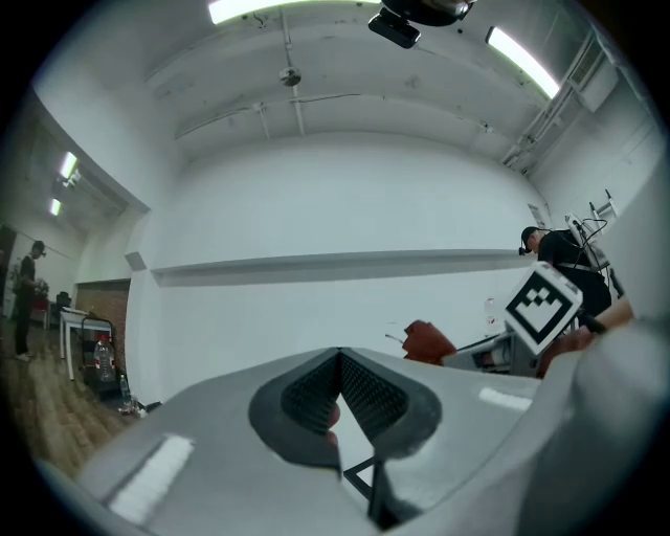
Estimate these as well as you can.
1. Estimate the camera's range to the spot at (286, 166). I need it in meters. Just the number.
1.329
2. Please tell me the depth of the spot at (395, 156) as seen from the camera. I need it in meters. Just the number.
1.397
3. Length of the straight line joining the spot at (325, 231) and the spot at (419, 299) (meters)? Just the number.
0.869
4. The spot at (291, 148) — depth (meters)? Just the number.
1.419
